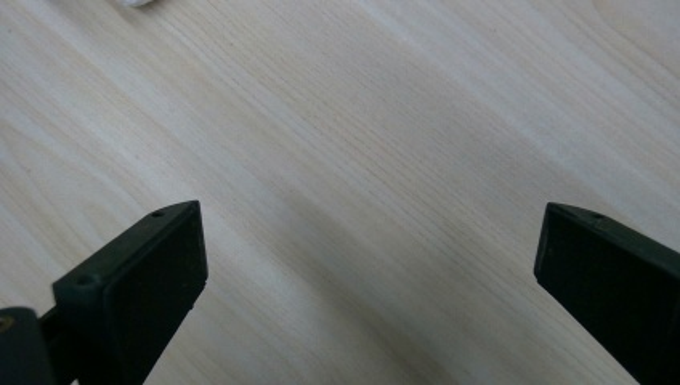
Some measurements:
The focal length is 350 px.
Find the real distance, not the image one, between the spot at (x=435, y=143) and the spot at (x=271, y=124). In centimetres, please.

The distance is about 6.1 centimetres.

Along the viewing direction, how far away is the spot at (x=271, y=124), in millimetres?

The spot at (x=271, y=124) sits about 131 millimetres away.

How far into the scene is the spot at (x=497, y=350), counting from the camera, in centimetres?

Roughly 12.5 centimetres.

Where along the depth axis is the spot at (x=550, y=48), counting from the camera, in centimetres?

It's roughly 12.4 centimetres from the lens.

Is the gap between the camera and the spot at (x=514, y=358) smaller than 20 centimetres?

yes

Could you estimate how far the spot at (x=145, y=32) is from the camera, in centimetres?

Looks like 13.6 centimetres.

